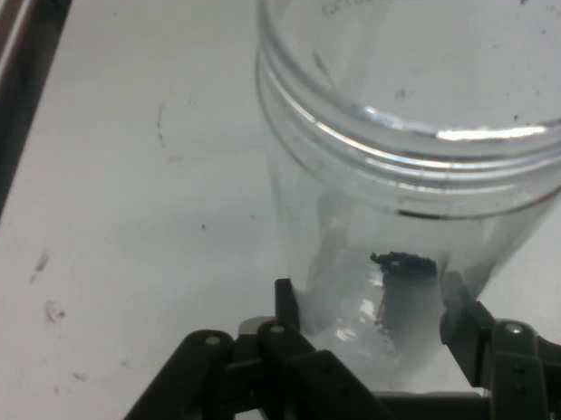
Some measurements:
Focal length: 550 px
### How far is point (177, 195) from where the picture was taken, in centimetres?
Around 34.6 centimetres.

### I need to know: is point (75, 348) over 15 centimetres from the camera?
yep

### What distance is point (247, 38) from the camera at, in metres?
I'd estimate 0.410 metres.

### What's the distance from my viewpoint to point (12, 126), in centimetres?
That's 63.8 centimetres.

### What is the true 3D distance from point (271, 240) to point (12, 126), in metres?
Roughly 0.460 metres.

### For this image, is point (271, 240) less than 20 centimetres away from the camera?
nope

